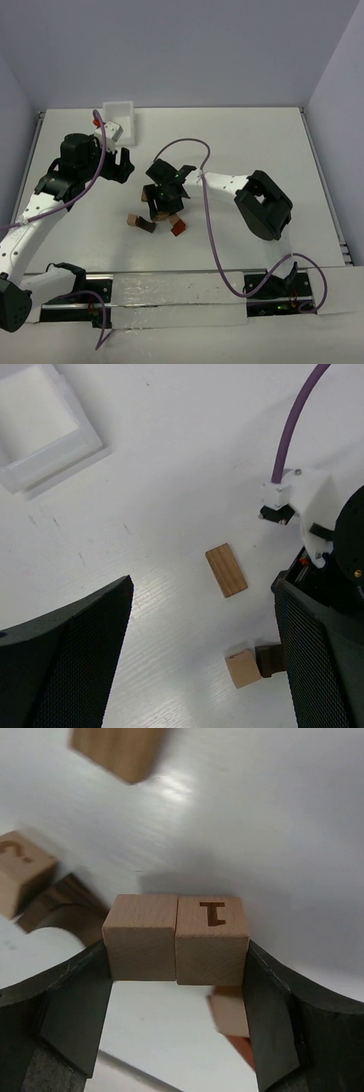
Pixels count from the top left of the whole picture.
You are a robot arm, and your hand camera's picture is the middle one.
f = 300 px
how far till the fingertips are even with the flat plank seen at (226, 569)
Approx. 124 mm.
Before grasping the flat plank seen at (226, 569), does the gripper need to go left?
No.
